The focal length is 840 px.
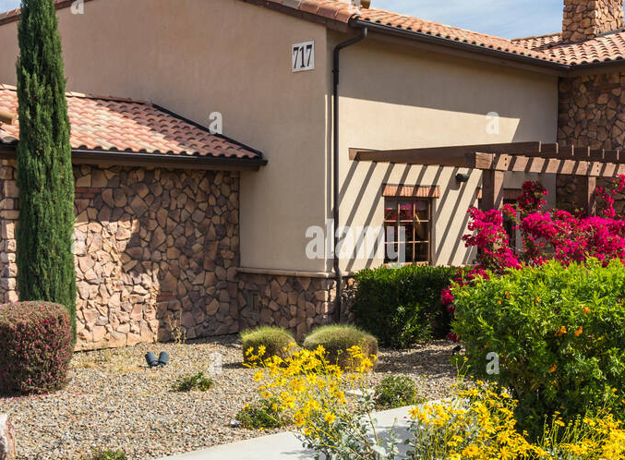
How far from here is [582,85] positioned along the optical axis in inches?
659

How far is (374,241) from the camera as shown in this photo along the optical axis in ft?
44.0

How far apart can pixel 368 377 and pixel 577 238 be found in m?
3.16

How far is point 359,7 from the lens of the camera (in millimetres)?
13595

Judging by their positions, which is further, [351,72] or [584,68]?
[584,68]

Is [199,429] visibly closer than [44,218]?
Yes

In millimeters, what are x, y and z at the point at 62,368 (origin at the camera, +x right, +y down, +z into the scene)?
(-2810, 1559, 9510)

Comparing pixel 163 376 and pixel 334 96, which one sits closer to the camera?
pixel 163 376

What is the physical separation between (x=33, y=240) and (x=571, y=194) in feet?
33.3

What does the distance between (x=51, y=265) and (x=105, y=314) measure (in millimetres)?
1667

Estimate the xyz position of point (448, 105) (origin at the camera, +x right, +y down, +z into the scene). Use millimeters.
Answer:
(2357, -2142, 14602)

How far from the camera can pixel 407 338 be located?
40.3 feet

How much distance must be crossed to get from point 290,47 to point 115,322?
498 cm

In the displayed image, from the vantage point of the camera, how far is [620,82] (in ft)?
52.6

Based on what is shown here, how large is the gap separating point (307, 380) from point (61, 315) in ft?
20.1

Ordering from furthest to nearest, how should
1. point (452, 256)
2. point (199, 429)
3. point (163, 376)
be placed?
point (452, 256), point (163, 376), point (199, 429)

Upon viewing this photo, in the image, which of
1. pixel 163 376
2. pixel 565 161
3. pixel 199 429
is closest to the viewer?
pixel 199 429

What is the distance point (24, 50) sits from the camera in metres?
11.6

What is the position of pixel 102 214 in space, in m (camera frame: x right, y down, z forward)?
(-3.11, -0.22, 12.72)

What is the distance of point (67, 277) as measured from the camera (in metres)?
11.4

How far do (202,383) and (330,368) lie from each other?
5004mm

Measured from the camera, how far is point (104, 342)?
12.6 meters

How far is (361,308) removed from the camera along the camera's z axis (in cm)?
1257
